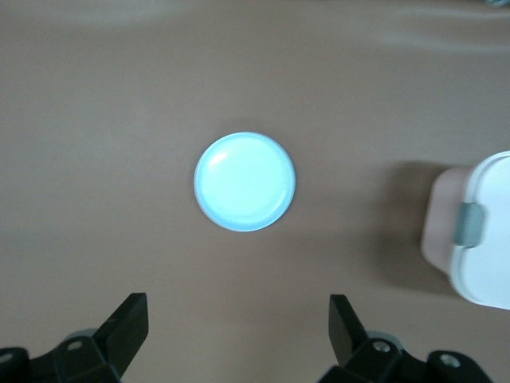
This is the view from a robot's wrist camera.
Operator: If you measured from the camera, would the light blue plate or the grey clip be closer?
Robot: The grey clip
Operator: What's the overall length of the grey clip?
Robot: 6.8 centimetres
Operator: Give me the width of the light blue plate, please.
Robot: 19.1 centimetres
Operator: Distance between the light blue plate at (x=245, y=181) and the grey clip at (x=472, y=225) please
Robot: 37.5 centimetres
